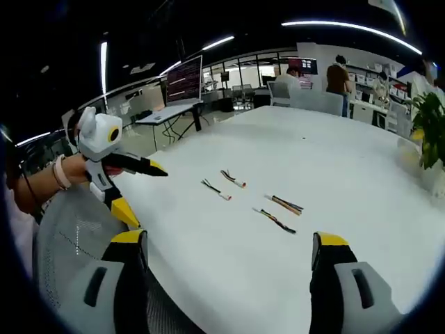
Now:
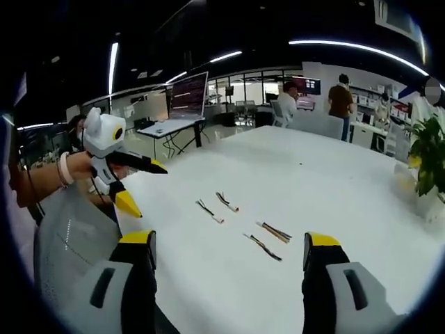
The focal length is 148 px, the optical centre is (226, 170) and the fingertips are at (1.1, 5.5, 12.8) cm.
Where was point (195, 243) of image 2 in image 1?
[202, 223]
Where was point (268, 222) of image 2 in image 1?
[277, 195]
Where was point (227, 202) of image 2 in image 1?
[233, 179]
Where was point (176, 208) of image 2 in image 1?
[180, 190]
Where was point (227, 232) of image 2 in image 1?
[234, 208]
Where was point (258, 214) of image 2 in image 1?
[266, 188]
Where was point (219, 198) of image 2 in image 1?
[224, 176]
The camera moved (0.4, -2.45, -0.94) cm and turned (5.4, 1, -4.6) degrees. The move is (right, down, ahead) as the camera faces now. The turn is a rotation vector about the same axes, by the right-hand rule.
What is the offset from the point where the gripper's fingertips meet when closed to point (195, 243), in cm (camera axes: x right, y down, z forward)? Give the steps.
In image 1: (202, 223)
Lens distortion: small
With the camera's turn undone = (202, 223) rotated by (-5.4, -1, 4.6) degrees = (193, 237)
Shift in y = 237 − 243 = -6 px, too small to triangulate
Estimated depth ≈ 25.0 cm
Right of the camera ≈ -5.9 cm
Down from the camera ≈ 14.0 cm
From the fingertips = (right, down, depth) − fingertips = (-5.9, 14.0, 25.0) − (1.1, 5.5, 12.8) = (-7.0, 8.5, 12.2) cm
Between the fingers? no
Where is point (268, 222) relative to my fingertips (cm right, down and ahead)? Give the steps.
In image 1: (277, 195)
Lens distortion: small
With the camera's turn undone = (277, 195) rotated by (-5.4, -1, 4.6) degrees = (272, 213)
Shift in y = 213 − 222 = -9 px, too small to triangulate
Estimated depth ≈ 28.6 cm
Right of the camera ≈ 8.7 cm
Down from the camera ≈ 11.0 cm
From the fingertips = (right, down, depth) − fingertips = (8.7, 11.0, 28.6) − (1.1, 5.5, 12.8) = (7.6, 5.5, 15.8) cm
Between the fingers? no
